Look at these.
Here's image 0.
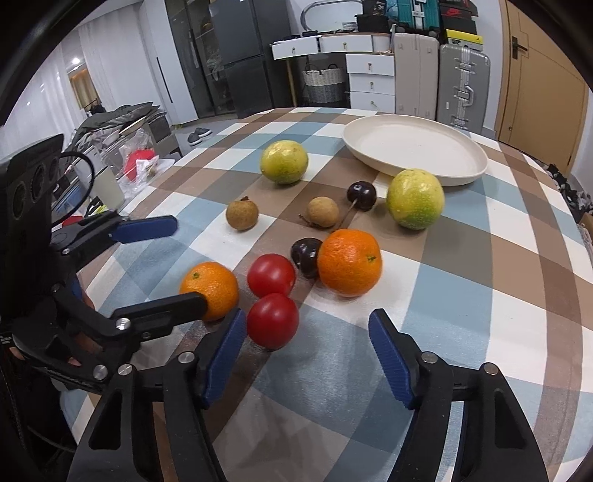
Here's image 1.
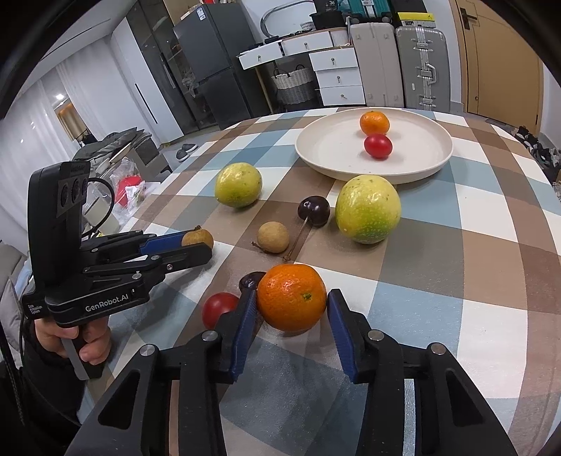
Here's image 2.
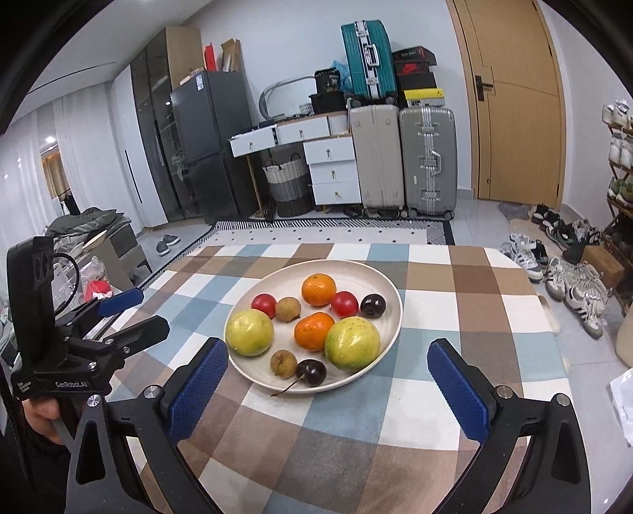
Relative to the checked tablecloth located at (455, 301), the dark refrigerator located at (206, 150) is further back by 1.445m.
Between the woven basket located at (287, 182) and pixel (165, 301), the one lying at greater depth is the woven basket located at (287, 182).
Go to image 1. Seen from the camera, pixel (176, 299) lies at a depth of 0.180m.
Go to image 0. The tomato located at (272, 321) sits 0.114m from the camera.
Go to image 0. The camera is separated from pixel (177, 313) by 0.108m.
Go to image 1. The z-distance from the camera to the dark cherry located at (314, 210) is 0.173m.
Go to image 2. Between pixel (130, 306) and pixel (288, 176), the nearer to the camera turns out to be pixel (130, 306).
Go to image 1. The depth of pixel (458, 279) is 0.117m.
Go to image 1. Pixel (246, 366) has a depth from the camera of 0.126m.
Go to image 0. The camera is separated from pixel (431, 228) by 0.176m.
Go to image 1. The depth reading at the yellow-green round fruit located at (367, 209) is 0.128m.
